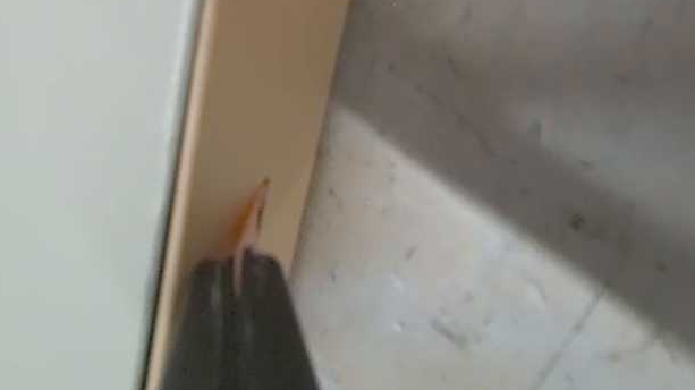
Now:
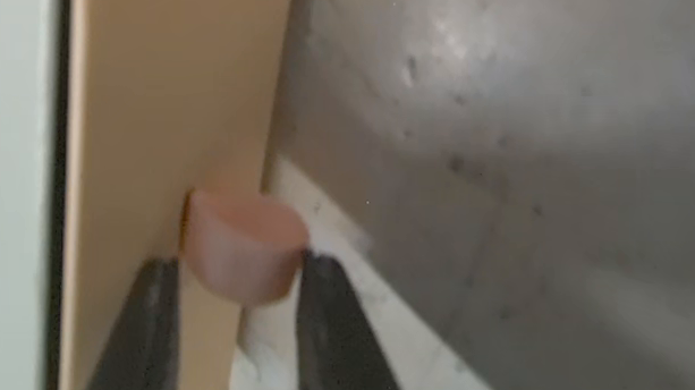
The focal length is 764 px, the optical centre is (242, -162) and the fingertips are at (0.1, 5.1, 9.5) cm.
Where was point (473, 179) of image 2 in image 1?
[593, 236]
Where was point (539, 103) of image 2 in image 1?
[674, 173]
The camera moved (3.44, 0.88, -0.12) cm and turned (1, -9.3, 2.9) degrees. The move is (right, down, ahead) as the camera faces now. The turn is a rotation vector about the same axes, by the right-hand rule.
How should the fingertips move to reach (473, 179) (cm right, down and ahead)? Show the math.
Match in image 1: (593, 236)
Lens distortion: small
With the camera's turn undone = (593, 236) rotated by (-1, 9.3, -2.9) degrees = (785, 270)
Parallax in x = 785 − 473 = 312 px
Pixels from centre = 785 − 242 = 543 px
Depth = (focal length × move right − pixels from centre × move ahead) ÷ parallax = (764 × 3.44 − 543 × (-0.12)) ÷ 312 = (2628.16 − (-65.16)) ÷ 312 = 2693.32 ÷ 312 = 8.6 cm
Right of the camera ≈ 2.6 cm
Down from the camera ≈ 3.6 cm
From the fingertips = (right, down, depth) − fingertips = (2.6, 3.6, 8.6) − (0.1, 5.1, 9.5) = (2.5, -1.5, -0.9) cm
Between the fingers? maybe
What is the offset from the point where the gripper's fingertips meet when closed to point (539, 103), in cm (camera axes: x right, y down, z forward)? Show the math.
Match in image 1: (674, 173)
Lens distortion: small
With the camera's turn undone = (674, 173) rotated by (-1, 9.3, -2.9) degrees = (881, 202)
Parallax in x = 881 − 539 = 342 px
Pixels from centre = 881 − 242 = 639 px
Depth = (focal length × move right − pixels from centre × move ahead) ÷ parallax = (764 × 3.44 − 639 × (-0.12)) ÷ 342 = (2628.16 − (-76.68)) ÷ 342 = 2704.84 ÷ 342 = 7.9 cm
Right of the camera = (x − centre x) × depth ÷ focal length = (539 − 242) × 7.9 ÷ 764 = 3.1 cm
Down from the camera = (y − centre y) × depth ÷ focal length = (103 − (-162)) × 7.9 ÷ 764 = 2.7 cm
From the fingertips = (right, down, depth) − fingertips = (3.1, 2.7, 7.9) − (0.1, 5.1, 9.5) = (3.0, -2.4, -1.6) cm
Between the fingers? no
